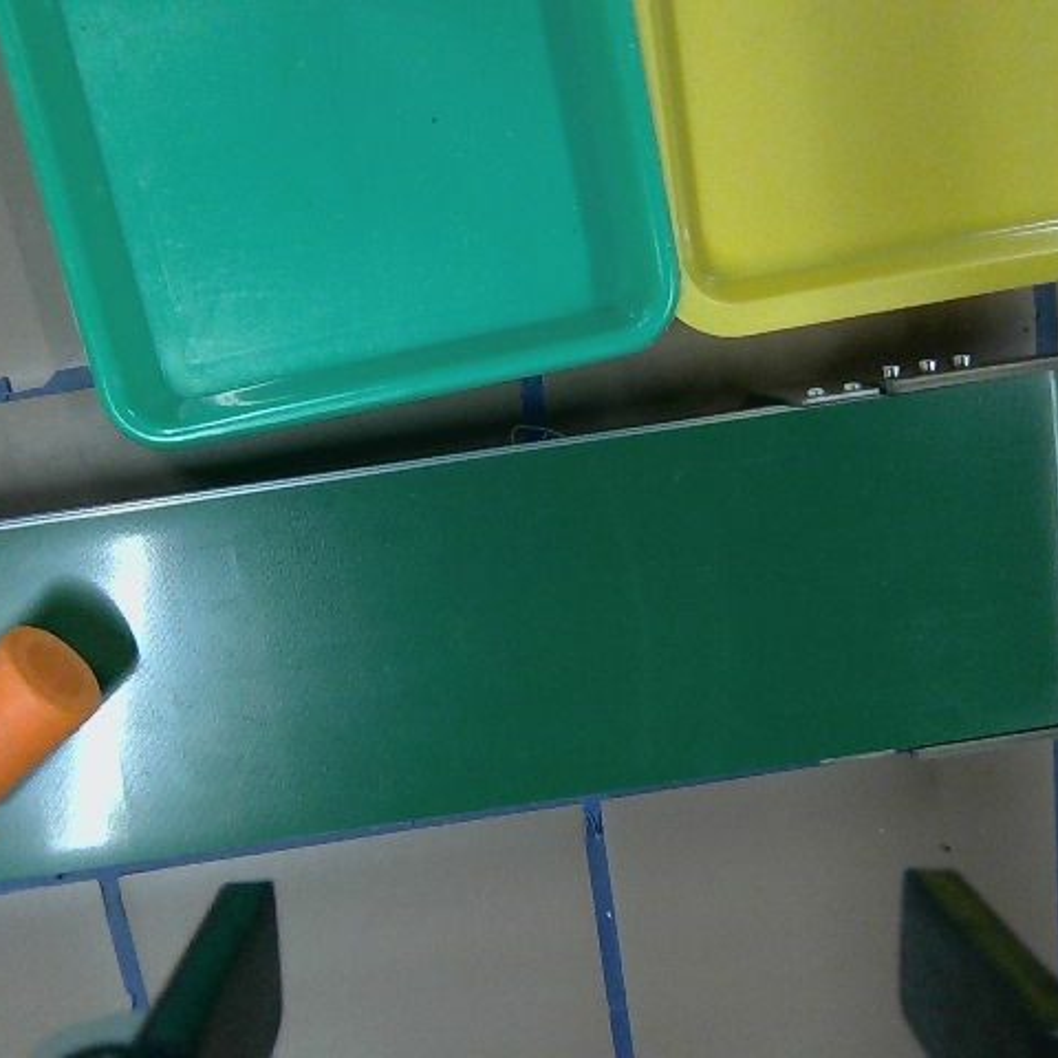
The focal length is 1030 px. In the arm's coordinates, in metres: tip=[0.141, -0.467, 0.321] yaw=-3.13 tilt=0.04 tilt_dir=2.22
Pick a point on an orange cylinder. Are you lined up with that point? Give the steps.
Orange cylinder: pixel (29, 693)
Going straight down, the gripper lands at: (524, 583)
Offset right in the picture ≈ -0.189 m
Offset up in the picture ≈ -0.033 m
Picture right, in the arm's axes = (cos(yaw), sin(yaw)) = (cos(-3.13), sin(-3.13)) = (-1.000, -0.012)
Picture up, in the arm's axes = (-sin(yaw), cos(yaw)) = (0.012, -1.000)
Move = offset right × picture right + offset up × picture up = -0.189 × (-1.000, -0.012) + (-0.033) × (0.012, -1.000) = (0.189, 0.035) m
Target = tip + move = (0.141, -0.467) + (0.189, 0.035) = (0.330, -0.432) m
Distance to move = √(0.189² + 0.035²) = 0.192 m
Lined up (within 0.02 m)? 0.192 ≥ 0.02, so no
